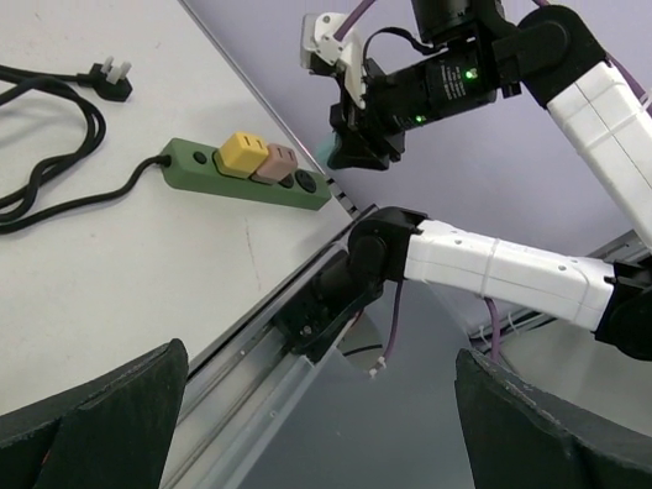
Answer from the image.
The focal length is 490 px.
**Would turning the camera right swing it away from or toward the green power strip seen at <190, 172>?**
away from

**Sweeping your eyes across from the right edge, would the green power strip seen at <190, 172> be seen after or before the midpoint?**
after

